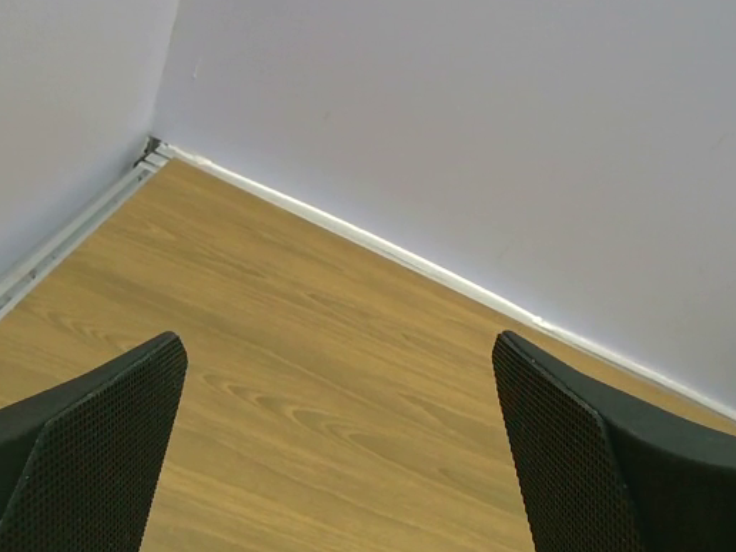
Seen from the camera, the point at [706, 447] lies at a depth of 74 mm.
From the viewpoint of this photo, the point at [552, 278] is 794 mm away.
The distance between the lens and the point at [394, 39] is 636 mm.
